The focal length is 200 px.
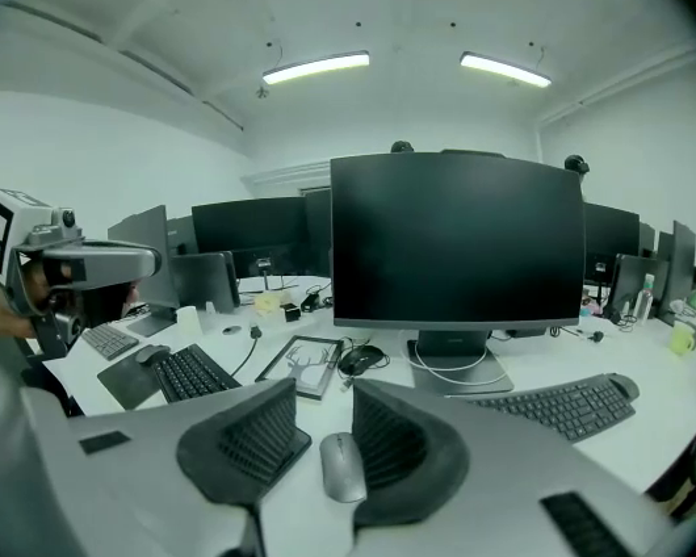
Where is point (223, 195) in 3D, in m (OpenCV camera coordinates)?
(-1.824, -1.253, 2.475)

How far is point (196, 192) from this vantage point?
1968 millimetres

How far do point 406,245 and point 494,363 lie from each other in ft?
1.167

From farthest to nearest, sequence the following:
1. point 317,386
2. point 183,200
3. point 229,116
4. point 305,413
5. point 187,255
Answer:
point 229,116, point 183,200, point 187,255, point 317,386, point 305,413

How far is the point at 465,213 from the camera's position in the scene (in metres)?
0.317

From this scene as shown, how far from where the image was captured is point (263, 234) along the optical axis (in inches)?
33.59

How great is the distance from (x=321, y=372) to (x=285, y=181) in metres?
3.528

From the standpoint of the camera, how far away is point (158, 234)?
43.9cm

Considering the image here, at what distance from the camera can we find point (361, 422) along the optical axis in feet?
0.332

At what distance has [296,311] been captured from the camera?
0.603 meters

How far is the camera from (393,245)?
344 mm

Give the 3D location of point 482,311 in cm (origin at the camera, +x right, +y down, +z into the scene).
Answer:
(24.8, 6.1, 33.1)

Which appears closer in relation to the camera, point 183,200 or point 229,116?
point 183,200

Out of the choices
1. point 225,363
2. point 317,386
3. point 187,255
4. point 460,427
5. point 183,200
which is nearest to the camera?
point 460,427

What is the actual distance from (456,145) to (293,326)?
141.28 inches

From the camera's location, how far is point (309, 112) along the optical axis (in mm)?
2673

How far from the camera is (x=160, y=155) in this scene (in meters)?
1.397

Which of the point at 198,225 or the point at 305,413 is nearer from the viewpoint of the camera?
the point at 305,413

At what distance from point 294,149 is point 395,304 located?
353.7 cm

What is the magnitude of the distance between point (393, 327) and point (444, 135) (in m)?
3.562

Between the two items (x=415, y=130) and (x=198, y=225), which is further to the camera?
(x=415, y=130)

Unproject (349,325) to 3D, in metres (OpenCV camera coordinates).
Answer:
(0.004, 0.089, 0.373)

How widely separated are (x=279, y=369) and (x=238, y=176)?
348.1 cm
